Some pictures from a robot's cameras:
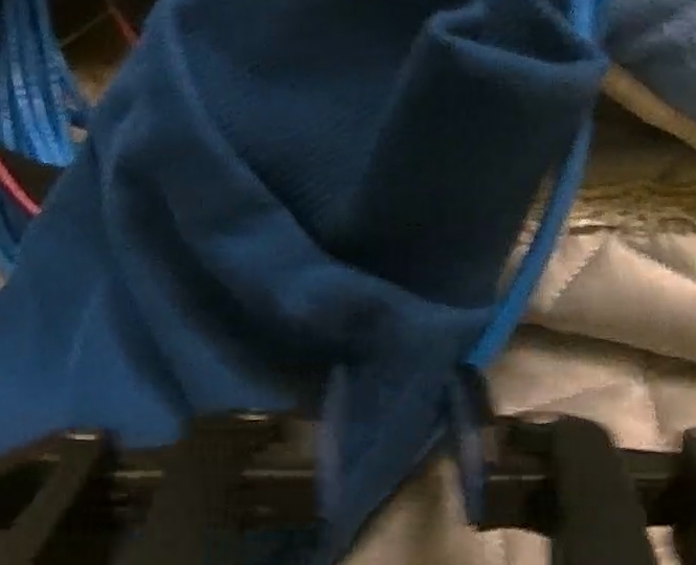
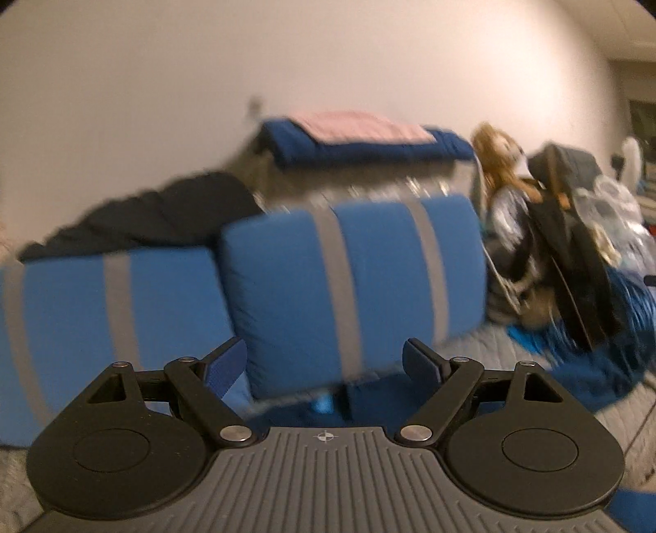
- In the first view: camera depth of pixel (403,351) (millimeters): 141
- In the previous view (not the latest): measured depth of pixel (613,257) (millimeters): 189
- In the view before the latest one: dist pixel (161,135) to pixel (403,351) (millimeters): 62
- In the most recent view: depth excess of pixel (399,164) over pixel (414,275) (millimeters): 103
